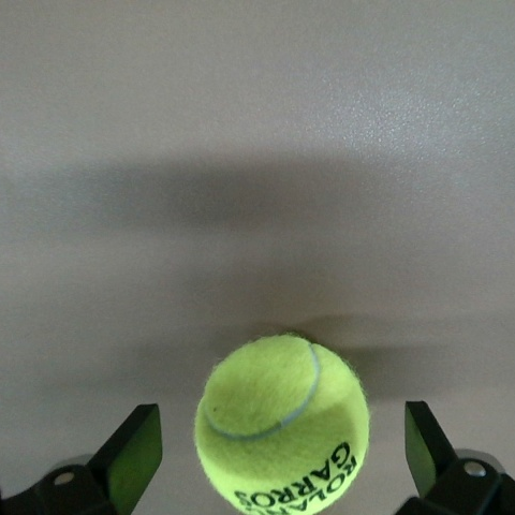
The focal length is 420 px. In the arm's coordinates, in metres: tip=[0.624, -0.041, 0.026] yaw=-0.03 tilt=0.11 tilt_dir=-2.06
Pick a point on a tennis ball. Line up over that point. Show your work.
Tennis ball: at (282, 423)
Spot straight below the gripper: (283, 410)
Offset right in the picture ≈ 0.002 m
Offset up in the picture ≈ 0.008 m, ignoring height (the point only appears below the landing spot because of the viewpoint)
Picture right, in the arm's axes = (cos(yaw), sin(yaw)) = (cos(-0.03), sin(-0.03)) = (1.000, -0.030)
Picture up, in the arm's axes = (-sin(yaw), cos(yaw)) = (0.030, 1.000)
Move = offset right * picture right + offset up * picture up = 0.002 * (1.000, -0.030) + 0.008 * (0.030, 1.000) = (0.002, 0.008) m
Goal = tip + move = (0.624, -0.041) + (0.002, 0.008) = (0.626, -0.033) m
Length of the move = sqrt(0.002^2 + 0.008^2) = 0.008 m
Lined up before the move (within 0.02 m)? 0.008 < 0.02, so yes
